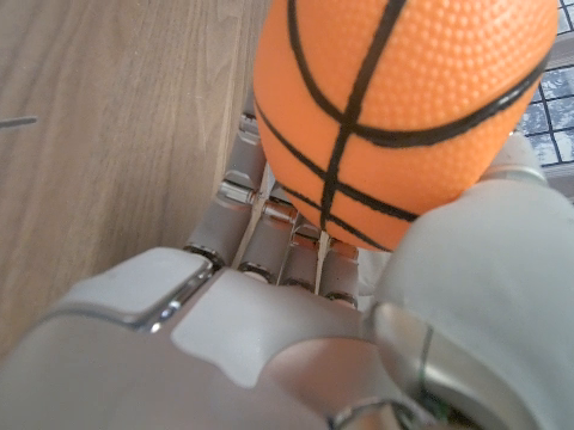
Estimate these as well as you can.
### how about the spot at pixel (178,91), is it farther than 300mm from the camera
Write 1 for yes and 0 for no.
0

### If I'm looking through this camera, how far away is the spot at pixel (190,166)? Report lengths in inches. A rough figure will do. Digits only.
8

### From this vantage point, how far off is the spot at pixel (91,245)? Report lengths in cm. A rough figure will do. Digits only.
15

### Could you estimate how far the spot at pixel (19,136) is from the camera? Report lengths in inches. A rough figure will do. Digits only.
5

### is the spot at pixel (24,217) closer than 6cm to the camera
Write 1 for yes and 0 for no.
0

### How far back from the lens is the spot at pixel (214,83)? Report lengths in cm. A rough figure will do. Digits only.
25

